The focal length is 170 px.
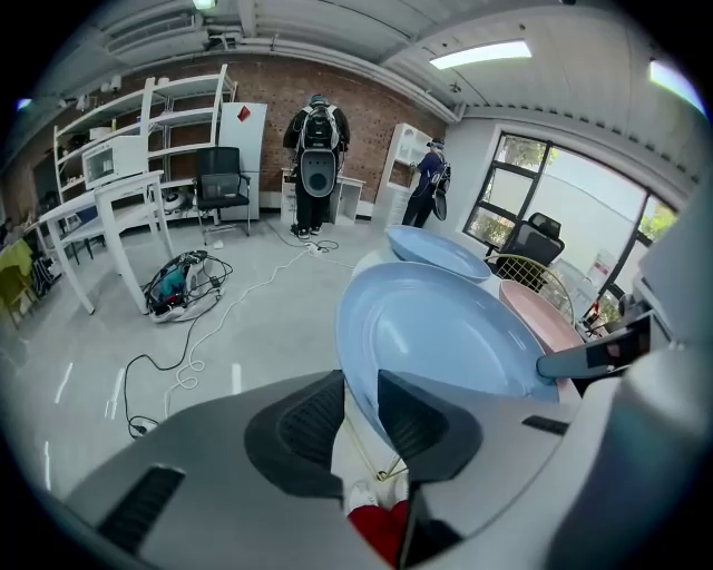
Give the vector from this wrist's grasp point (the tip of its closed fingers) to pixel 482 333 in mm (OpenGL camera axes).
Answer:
(127, 5, -49)

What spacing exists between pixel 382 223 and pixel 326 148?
1734mm

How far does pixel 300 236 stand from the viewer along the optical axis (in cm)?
179.9

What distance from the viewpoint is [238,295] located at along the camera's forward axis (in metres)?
0.944

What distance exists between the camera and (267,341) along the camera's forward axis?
772 mm

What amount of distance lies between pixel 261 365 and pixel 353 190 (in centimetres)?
259.7

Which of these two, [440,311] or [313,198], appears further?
[313,198]

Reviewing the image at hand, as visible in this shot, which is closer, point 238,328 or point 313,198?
point 238,328

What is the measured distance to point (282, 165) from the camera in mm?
2084

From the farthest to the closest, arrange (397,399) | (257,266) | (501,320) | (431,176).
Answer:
(431,176)
(257,266)
(501,320)
(397,399)

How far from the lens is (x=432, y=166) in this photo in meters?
1.829

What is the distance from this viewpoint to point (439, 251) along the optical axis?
1.267 feet

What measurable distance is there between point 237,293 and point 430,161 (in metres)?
2.568

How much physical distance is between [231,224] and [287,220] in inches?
29.89

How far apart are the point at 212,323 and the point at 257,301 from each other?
29.8 cm

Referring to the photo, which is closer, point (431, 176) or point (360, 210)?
point (431, 176)

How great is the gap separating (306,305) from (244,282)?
49.9 centimetres

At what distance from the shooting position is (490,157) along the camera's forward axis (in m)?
2.073

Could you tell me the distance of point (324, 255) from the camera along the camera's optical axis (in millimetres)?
1630

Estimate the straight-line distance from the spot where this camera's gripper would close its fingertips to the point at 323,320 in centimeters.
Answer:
90.8

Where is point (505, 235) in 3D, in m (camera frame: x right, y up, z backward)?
(2.486, 0.925, -2.299)

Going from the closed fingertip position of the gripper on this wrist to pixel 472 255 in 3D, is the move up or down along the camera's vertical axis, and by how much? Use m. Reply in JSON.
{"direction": "up", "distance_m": 0.139}

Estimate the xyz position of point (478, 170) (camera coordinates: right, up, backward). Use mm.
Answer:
(2088, 2097, -2254)

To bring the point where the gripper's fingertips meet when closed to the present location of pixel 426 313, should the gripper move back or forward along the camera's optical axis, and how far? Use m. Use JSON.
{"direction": "forward", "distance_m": 0.057}

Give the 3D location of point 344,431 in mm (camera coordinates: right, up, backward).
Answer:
(-60, -552, -538)

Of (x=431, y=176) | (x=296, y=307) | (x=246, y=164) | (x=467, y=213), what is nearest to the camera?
(x=296, y=307)

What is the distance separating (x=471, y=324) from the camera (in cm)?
16.6
